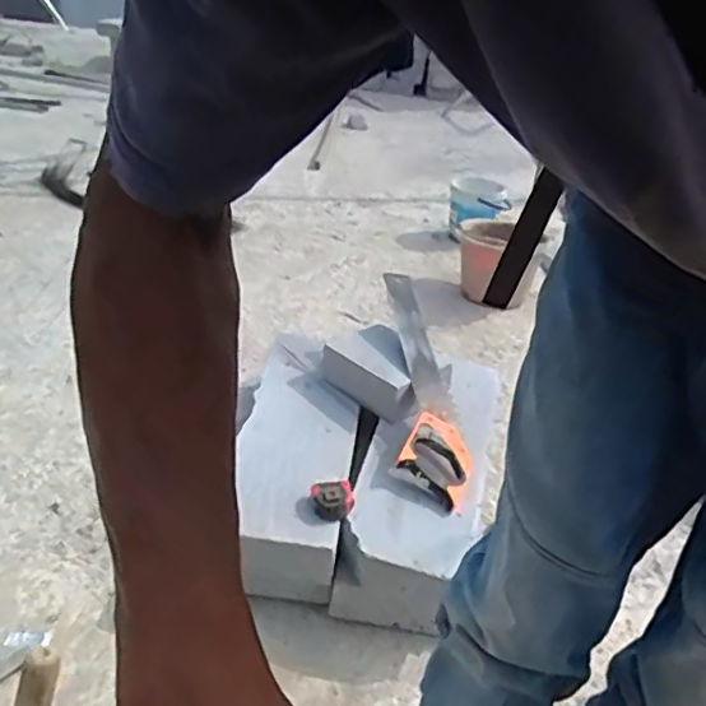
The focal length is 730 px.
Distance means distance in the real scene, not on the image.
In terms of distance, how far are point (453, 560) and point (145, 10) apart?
92.9 centimetres

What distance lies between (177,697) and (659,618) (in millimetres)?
452

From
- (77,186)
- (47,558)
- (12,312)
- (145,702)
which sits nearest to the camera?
(145,702)

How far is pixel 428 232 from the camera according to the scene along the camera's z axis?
2707 millimetres

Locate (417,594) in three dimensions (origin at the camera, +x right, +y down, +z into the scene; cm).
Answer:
(9.2, 34.4, 104.4)

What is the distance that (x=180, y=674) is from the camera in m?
0.269

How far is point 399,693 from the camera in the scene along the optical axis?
1.027 metres

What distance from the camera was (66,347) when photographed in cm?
172.3

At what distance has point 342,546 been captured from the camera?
106.7 cm

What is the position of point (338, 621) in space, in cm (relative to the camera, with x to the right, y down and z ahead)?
(-2.3, 41.4, 113.2)

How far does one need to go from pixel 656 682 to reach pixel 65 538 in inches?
38.60

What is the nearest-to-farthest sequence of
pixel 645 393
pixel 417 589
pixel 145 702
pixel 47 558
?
pixel 145 702, pixel 645 393, pixel 417 589, pixel 47 558

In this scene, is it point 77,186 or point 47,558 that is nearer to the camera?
point 47,558

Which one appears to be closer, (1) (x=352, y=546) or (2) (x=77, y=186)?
(1) (x=352, y=546)

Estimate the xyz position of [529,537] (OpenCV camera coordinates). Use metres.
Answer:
(0.130, 0.135, 0.538)

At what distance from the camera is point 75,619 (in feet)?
3.565

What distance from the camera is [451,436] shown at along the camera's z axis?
3.972 ft

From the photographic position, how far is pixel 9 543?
47.11 inches

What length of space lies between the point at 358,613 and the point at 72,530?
0.503m

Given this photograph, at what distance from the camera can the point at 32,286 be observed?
2004 mm

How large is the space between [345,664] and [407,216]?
1.921 metres

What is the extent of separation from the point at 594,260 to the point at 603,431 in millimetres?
123

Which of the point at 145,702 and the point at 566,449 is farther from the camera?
the point at 566,449
